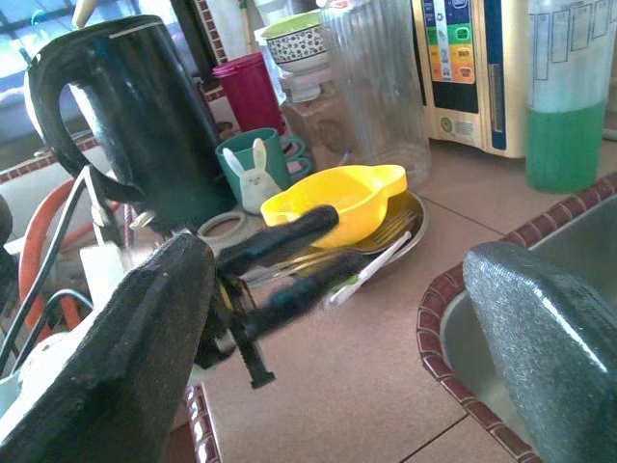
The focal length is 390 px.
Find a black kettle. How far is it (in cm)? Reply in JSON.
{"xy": [142, 108], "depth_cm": 46.6}
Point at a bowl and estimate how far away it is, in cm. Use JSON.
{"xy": [359, 190], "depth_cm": 41.6}
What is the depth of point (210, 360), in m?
0.199
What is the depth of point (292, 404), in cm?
26.3
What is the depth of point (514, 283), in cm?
7.9
